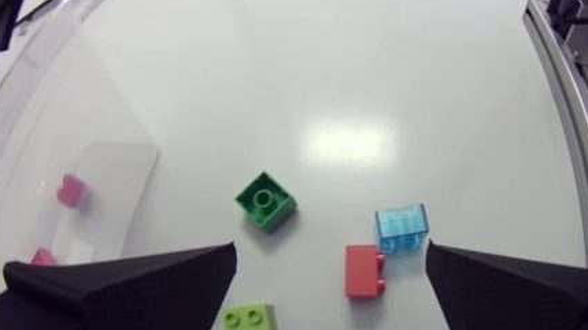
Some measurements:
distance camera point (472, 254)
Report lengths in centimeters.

8 centimeters

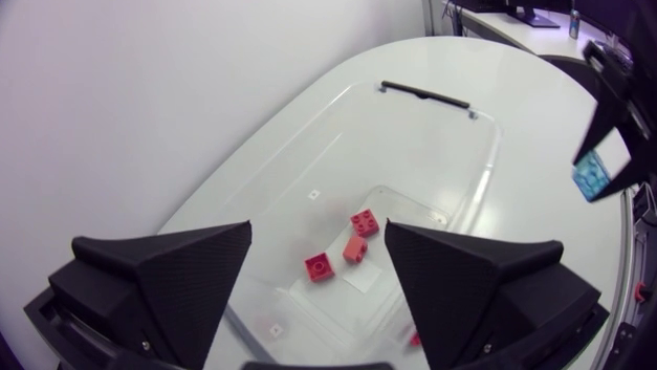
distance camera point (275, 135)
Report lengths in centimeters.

54 centimeters

